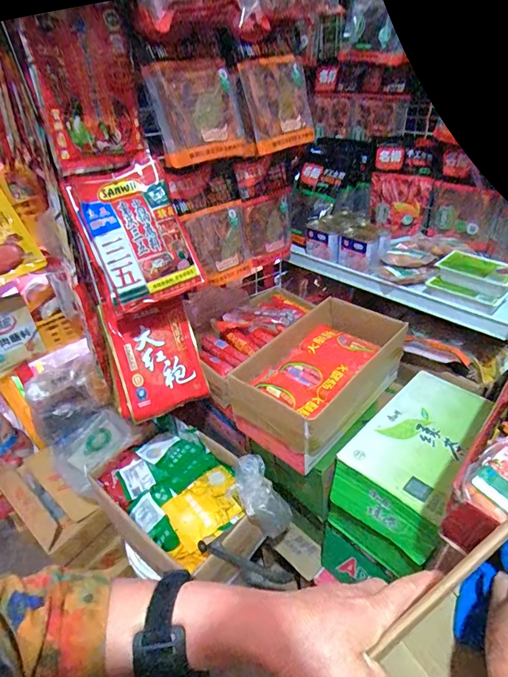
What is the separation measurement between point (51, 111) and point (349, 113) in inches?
30.07

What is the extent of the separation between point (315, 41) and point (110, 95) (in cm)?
67.6

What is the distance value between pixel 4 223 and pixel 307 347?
0.752m

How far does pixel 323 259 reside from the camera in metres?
0.992

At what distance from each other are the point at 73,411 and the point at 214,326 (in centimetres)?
52.7

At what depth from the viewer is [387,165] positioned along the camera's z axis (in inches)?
40.62

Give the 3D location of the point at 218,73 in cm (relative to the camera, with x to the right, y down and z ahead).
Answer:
(-6.4, -47.5, 70.3)

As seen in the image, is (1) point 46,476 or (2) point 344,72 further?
(1) point 46,476

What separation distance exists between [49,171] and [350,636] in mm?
831

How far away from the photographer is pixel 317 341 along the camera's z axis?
87.0 centimetres

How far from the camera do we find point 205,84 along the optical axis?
69.3cm

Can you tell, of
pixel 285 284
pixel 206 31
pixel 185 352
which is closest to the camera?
pixel 206 31

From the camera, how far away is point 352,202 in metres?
1.068

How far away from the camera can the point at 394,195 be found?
3.450 ft

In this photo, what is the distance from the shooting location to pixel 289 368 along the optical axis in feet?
2.718

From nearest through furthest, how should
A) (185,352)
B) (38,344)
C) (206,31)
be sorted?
1. (206,31)
2. (185,352)
3. (38,344)

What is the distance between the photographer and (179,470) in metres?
0.935

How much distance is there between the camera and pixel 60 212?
0.691 metres

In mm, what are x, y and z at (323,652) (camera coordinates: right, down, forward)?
(44, 199, 249)

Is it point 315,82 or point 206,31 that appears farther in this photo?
point 315,82

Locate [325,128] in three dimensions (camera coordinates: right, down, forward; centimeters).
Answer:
(20.9, -61.2, 114.0)

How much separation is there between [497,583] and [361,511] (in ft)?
1.289

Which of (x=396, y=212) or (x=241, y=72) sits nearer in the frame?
(x=241, y=72)
